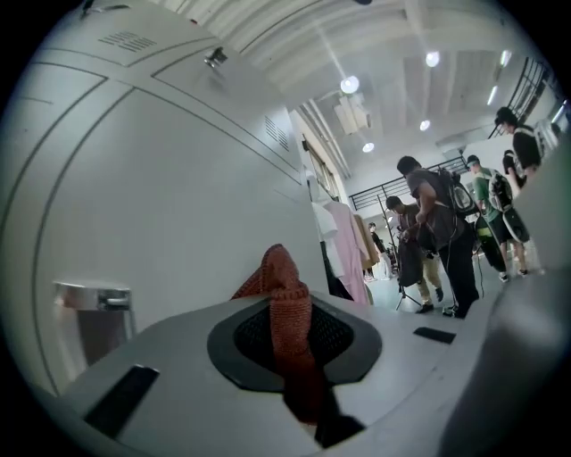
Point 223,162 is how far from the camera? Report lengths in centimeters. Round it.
11
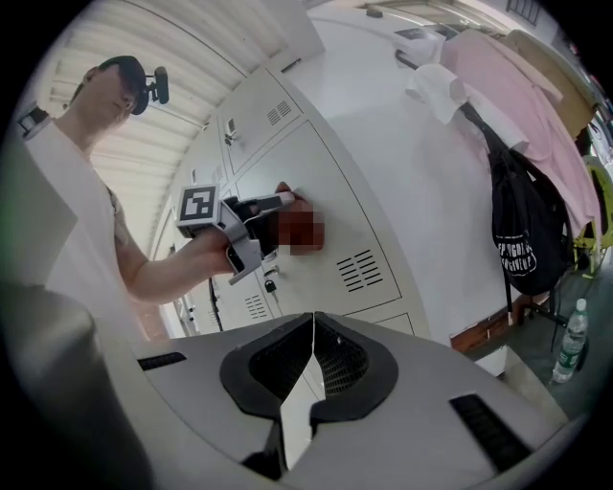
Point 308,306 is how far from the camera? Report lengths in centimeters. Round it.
29
